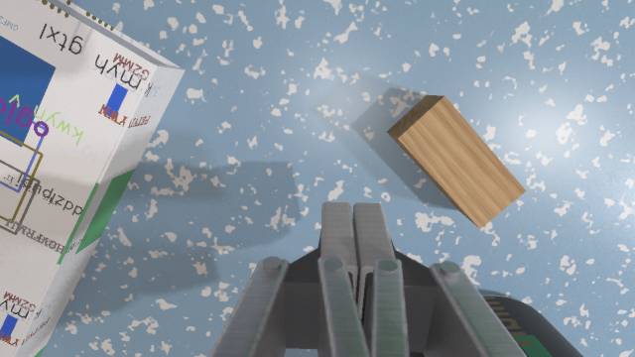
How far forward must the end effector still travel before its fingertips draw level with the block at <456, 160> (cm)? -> 2.5 centimetres from the fingertips.
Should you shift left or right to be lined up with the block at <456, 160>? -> The answer is right.
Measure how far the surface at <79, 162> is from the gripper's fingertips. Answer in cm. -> I'd put it at 9.9 centimetres.
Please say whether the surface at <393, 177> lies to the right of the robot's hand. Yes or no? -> yes
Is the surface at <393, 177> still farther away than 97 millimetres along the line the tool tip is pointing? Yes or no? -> no
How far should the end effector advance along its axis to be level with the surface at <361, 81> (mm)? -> 54 millimetres ahead.
